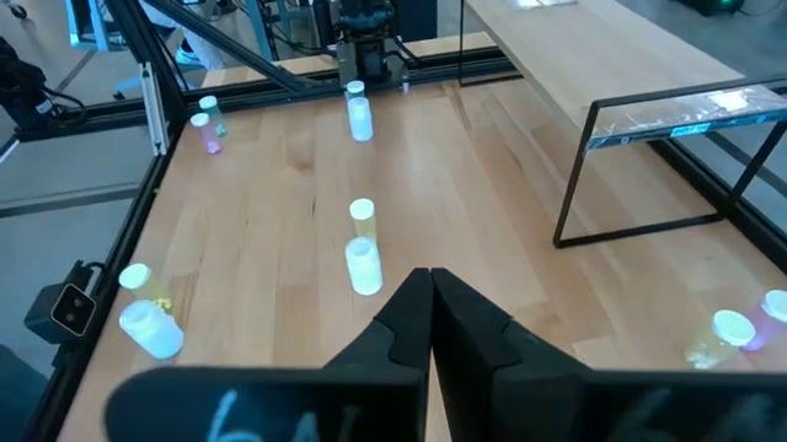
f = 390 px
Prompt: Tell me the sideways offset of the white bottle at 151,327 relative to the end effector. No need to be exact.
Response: 234 mm to the left

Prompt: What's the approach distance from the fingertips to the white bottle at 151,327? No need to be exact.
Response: 205 mm

